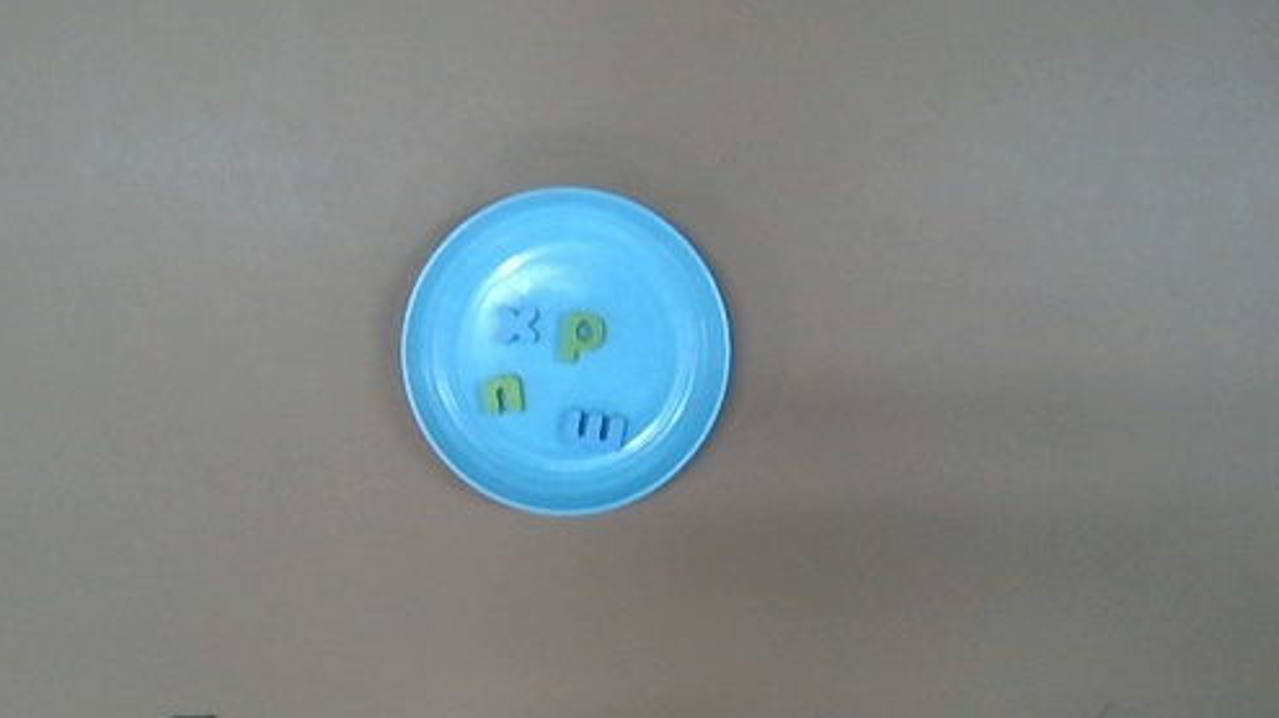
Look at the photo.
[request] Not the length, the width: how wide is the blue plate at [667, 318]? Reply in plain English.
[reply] That'd be about 20.2 centimetres.
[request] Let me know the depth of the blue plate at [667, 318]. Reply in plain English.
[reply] Maybe 62.8 centimetres.
